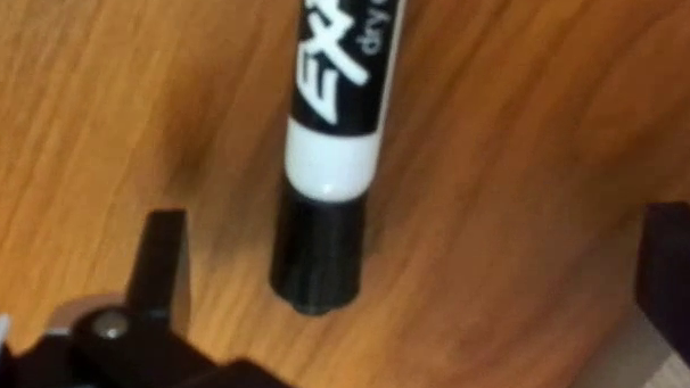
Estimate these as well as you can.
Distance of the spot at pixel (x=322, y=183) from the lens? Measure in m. 0.147 m
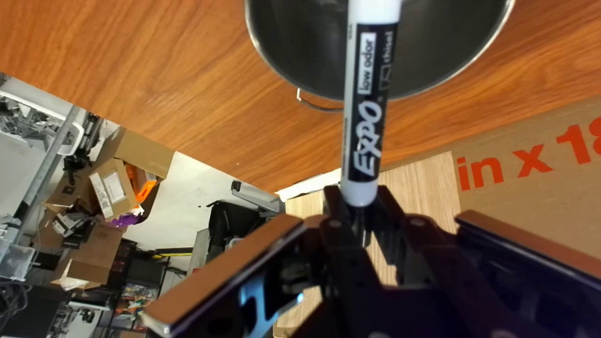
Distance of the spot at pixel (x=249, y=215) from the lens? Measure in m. 2.298 m
